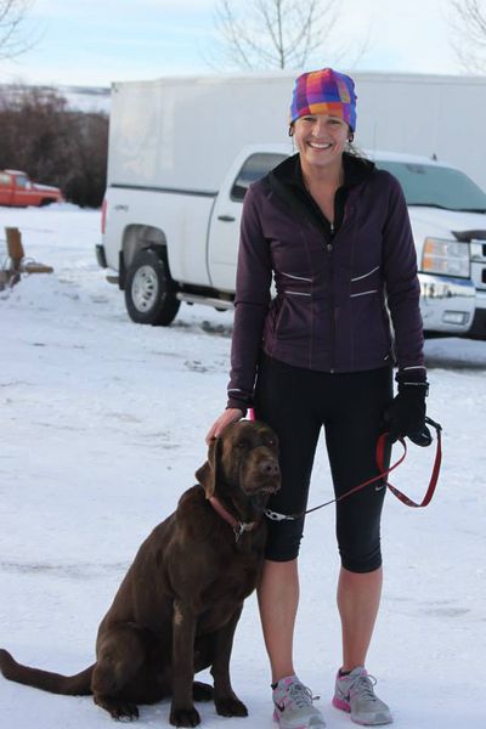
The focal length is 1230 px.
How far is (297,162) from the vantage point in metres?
3.66

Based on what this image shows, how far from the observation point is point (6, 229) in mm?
17016

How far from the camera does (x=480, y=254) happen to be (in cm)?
1019

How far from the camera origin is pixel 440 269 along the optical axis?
10094mm

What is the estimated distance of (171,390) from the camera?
28.8 feet

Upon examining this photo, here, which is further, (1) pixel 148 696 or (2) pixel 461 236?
(2) pixel 461 236

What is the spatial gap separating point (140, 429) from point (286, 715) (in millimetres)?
4185

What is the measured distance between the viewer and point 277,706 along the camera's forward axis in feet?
11.8

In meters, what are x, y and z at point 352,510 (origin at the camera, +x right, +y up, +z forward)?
(0.33, -0.43, 3.65)

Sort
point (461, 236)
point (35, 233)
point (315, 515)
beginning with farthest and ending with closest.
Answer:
point (35, 233)
point (461, 236)
point (315, 515)

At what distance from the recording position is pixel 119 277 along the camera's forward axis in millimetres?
13359

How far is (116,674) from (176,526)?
46 centimetres

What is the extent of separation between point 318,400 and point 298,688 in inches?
33.2

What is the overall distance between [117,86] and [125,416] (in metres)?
8.78

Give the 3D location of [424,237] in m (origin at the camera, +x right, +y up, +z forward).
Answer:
(1.49, 1.04, 10.13)

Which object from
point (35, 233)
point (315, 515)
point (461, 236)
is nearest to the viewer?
point (315, 515)

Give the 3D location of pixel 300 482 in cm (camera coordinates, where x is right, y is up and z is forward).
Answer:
(17, -35, 362)

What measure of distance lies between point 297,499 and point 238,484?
0.25m

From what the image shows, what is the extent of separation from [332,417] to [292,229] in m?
0.57

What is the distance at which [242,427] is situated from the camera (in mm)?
3479

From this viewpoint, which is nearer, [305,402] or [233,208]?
[305,402]

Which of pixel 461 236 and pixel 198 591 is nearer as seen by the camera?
pixel 198 591

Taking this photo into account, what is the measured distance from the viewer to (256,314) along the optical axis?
12.0 feet
